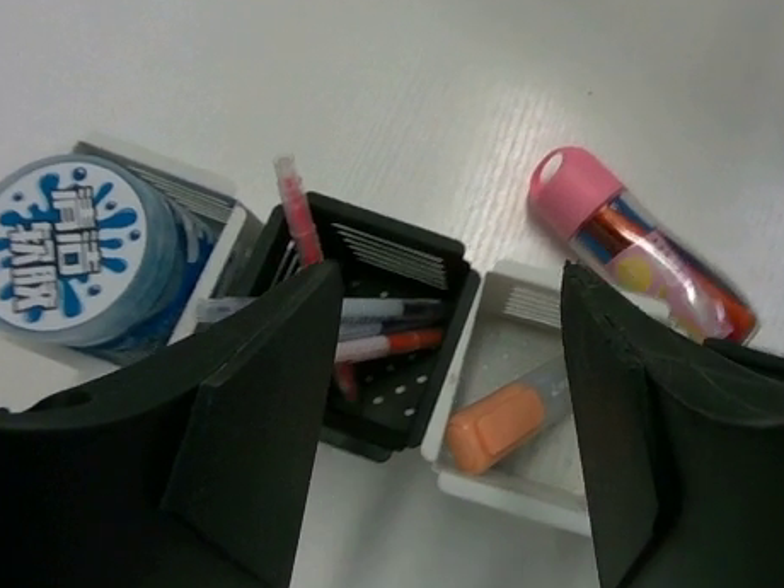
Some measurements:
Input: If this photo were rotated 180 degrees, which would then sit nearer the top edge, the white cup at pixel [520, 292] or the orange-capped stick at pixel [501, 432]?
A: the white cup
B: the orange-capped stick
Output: B: the orange-capped stick
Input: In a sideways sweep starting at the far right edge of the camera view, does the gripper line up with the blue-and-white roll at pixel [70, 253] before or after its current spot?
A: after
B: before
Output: A: after
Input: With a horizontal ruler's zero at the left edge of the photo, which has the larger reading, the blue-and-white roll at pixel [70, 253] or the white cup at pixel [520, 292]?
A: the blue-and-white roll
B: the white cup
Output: B: the white cup
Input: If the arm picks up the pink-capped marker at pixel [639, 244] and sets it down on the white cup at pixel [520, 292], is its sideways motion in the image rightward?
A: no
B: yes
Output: A: no
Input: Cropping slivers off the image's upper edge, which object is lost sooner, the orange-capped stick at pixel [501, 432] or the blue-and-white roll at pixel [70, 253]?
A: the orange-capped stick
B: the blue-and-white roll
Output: B: the blue-and-white roll
